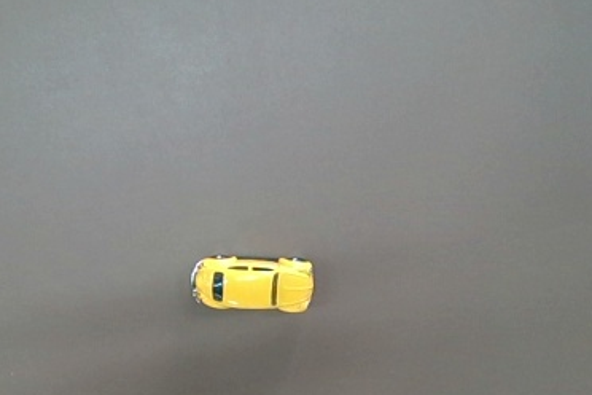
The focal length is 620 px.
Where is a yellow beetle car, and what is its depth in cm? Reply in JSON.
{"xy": [223, 281], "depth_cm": 54.4}
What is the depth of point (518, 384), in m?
0.60
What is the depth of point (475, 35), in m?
0.54
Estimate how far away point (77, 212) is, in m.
0.56
